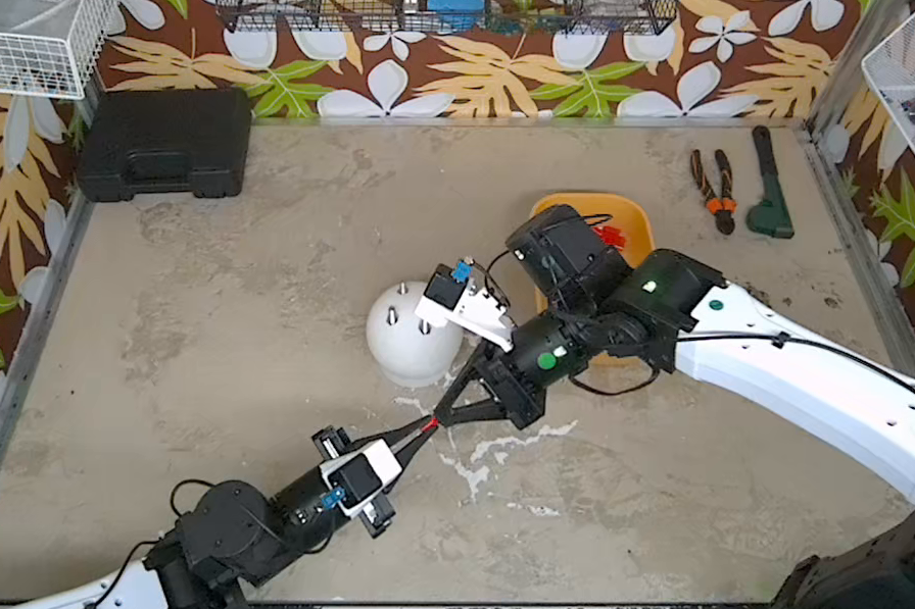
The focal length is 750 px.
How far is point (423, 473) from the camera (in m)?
0.874
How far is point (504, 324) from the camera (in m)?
0.667
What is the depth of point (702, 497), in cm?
85.9
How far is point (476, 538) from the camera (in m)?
0.830
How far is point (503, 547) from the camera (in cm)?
82.5
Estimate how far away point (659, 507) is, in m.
0.853
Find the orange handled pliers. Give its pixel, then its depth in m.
(723, 207), 1.110 m
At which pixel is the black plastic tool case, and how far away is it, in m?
(174, 142), 1.206 m
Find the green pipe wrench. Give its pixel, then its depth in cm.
(771, 215), 110.2 cm
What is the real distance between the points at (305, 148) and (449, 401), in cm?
62.0
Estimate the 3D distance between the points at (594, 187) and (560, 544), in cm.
53.0
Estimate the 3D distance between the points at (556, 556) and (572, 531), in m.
0.033
